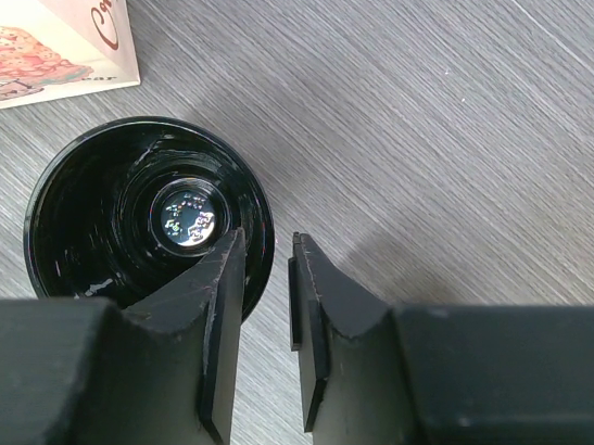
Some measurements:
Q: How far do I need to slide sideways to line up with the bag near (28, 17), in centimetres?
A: 9.5 centimetres left
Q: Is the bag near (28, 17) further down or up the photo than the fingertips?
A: up
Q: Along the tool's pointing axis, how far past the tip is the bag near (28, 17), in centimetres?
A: 7.7 centimetres
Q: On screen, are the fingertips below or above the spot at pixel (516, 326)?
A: above
